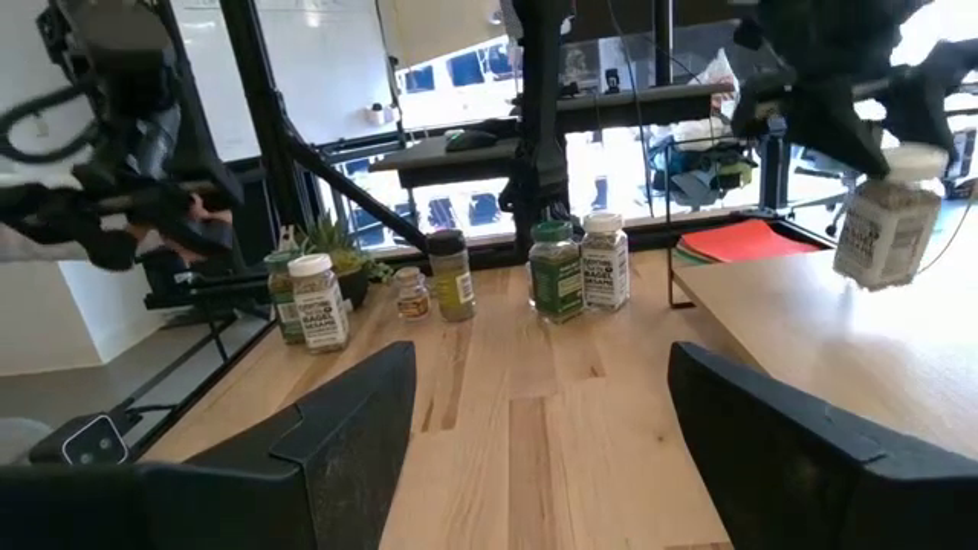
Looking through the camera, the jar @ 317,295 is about 54.8 cm away.
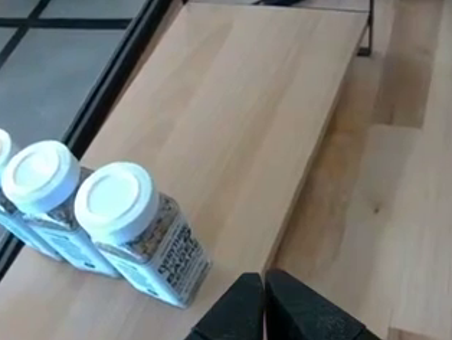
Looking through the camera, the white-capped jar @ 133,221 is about 23.6 cm away.
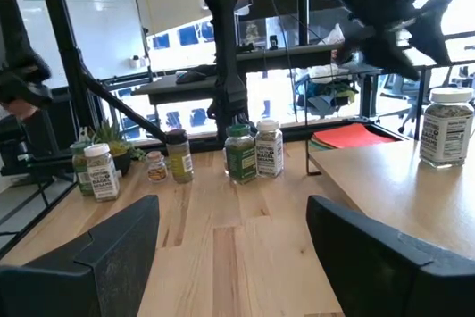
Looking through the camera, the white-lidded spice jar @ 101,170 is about 54.9 cm away.
